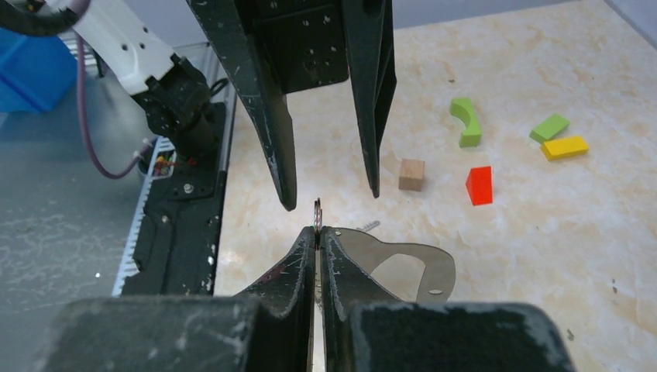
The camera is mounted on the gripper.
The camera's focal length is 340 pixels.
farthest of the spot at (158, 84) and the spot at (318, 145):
The spot at (318, 145).
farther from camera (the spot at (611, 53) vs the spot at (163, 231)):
The spot at (611, 53).
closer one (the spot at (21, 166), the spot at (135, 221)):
The spot at (135, 221).
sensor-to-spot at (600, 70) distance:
53.0 centimetres.
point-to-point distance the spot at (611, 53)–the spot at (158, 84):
69.7 centimetres.
